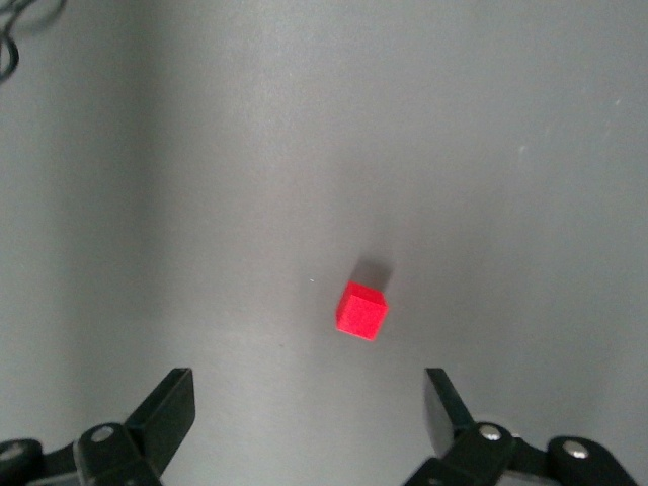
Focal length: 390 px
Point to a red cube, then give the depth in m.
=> (x=361, y=311), 0.339 m
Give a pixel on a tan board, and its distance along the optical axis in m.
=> The camera can't see the tan board from here.
